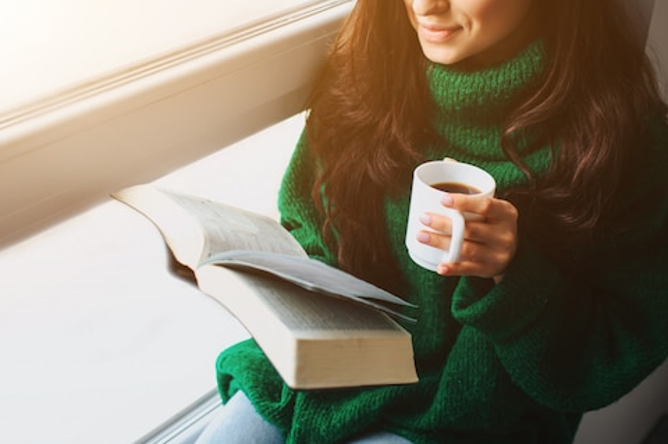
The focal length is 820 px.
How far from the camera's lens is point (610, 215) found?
3.14 ft

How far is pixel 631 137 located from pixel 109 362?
86 cm

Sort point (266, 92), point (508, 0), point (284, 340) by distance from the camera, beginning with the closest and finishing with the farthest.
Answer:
1. point (284, 340)
2. point (508, 0)
3. point (266, 92)

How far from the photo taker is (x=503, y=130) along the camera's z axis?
97 centimetres

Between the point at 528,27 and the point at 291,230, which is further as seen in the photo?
the point at 291,230

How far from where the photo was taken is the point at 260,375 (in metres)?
1.07

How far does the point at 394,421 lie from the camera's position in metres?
1.01

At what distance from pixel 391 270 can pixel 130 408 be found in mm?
529

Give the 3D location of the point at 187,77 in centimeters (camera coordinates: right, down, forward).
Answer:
(-18, -17, 98)

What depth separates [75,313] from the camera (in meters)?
1.28

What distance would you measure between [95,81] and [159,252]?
0.48 metres

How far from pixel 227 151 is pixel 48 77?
1.78 feet

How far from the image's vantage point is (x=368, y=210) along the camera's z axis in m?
1.09

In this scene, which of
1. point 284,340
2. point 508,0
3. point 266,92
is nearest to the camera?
point 284,340

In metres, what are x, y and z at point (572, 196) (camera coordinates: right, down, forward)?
(0.27, -0.03, 0.95)

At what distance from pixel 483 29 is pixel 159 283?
72 centimetres

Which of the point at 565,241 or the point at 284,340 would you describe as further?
the point at 565,241

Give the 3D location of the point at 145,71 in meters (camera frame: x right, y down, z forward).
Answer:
(-0.22, -0.18, 0.97)

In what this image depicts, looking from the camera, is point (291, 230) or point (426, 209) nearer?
point (426, 209)

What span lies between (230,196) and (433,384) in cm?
57

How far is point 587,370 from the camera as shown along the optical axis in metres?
0.97

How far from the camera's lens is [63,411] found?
50.1 inches

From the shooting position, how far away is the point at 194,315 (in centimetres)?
146
